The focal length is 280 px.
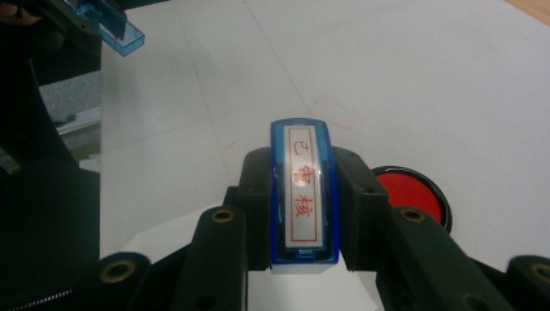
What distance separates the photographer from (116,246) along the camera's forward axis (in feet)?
0.695

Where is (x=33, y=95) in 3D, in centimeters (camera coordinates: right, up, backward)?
(-28.8, 7.1, -33.4)

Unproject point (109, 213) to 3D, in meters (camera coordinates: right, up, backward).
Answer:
(-0.134, -0.047, -0.228)

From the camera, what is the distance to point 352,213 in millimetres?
76

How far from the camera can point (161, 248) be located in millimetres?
207

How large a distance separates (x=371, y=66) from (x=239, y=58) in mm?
147

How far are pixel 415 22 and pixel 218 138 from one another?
277mm

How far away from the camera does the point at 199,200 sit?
229 mm

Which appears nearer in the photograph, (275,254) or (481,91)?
(275,254)

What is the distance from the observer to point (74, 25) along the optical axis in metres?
0.193

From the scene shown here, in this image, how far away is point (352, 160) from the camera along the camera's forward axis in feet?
0.300

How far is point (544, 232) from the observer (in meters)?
0.194

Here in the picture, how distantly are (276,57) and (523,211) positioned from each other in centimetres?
26.2

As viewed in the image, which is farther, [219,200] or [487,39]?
[487,39]

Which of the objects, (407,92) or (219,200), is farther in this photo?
(407,92)

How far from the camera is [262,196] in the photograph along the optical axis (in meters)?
0.075

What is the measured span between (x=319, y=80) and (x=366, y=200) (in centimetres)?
24.1

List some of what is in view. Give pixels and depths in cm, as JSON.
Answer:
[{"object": "blue stamp", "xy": [304, 195], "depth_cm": 8.5}]
